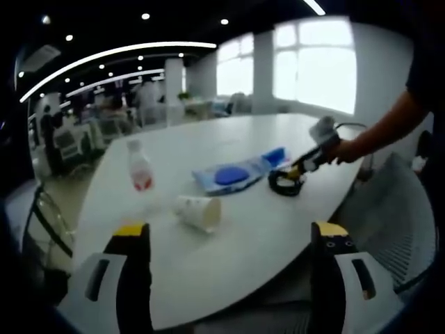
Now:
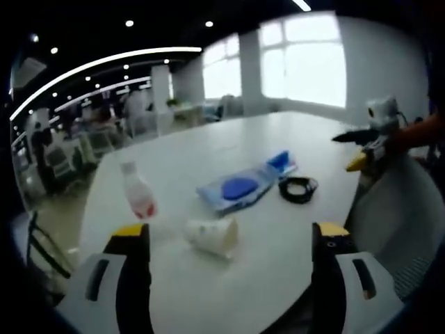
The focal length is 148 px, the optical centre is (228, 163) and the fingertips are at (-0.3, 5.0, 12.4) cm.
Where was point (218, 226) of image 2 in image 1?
[202, 200]
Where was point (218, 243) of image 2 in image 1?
[200, 217]
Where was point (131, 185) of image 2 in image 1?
[134, 162]
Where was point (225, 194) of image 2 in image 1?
[217, 179]
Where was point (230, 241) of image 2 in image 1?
[211, 218]
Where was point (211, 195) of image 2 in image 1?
[204, 179]
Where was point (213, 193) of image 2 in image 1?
[207, 178]
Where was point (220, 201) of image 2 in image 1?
[211, 184]
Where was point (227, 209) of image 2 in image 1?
[216, 191]
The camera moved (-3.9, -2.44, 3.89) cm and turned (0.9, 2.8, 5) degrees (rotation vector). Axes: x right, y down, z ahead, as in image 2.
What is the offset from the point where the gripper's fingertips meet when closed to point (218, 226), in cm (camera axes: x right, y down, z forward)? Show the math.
Match in image 1: (202, 200)
Lens distortion: too large to triangulate
Depth: about 22.5 cm
Right of the camera: about -1.6 cm
Down from the camera: about 10.2 cm
From the fingertips = (right, down, depth) - fingertips = (-1.6, 10.2, 22.5) - (-0.3, 5.0, 12.4) = (-1.3, 5.2, 10.1) cm
If I closed now, would that point be between the fingertips? no
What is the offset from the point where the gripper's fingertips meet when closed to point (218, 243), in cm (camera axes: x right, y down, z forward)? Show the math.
Match in image 1: (200, 217)
Lens distortion: too large to triangulate
Depth: about 20.7 cm
Right of the camera: about -1.5 cm
Down from the camera: about 12.6 cm
From the fingertips = (right, down, depth) - fingertips = (-1.5, 12.6, 20.7) - (-0.3, 5.0, 12.4) = (-1.2, 7.6, 8.3) cm
If I closed now, would that point be between the fingertips? no
